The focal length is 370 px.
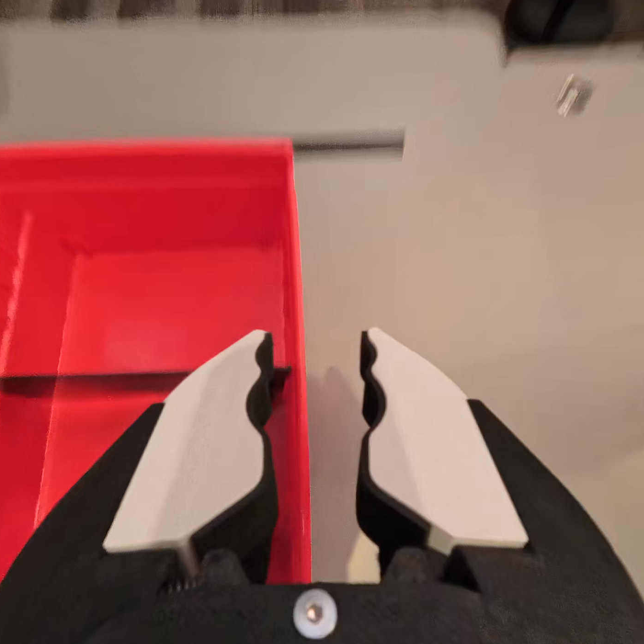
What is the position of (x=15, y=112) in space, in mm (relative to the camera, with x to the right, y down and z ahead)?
(-305, -204, 392)

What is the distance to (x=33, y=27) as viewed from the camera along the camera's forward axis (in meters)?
0.432

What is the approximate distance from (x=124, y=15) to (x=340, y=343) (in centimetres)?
182.2

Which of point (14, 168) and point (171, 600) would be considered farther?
point (14, 168)

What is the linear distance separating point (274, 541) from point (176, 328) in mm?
185

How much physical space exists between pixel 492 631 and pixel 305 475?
0.144 metres

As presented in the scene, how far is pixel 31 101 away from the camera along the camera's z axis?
0.397m

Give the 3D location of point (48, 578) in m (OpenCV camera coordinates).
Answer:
(-0.043, 0.040, 0.054)

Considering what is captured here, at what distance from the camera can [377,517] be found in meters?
0.069

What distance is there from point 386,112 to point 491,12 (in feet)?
5.244

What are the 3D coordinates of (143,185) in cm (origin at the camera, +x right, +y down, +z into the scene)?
(-12.6, -9.4, 27.4)

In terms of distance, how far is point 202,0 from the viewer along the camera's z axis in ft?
5.070

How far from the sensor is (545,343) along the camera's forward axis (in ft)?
1.056

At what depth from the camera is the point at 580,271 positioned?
0.378 meters

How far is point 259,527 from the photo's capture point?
0.233ft

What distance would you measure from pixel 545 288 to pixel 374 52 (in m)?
0.313

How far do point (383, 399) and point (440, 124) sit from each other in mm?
392

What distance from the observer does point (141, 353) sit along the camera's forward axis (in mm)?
303

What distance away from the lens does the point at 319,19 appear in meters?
1.518
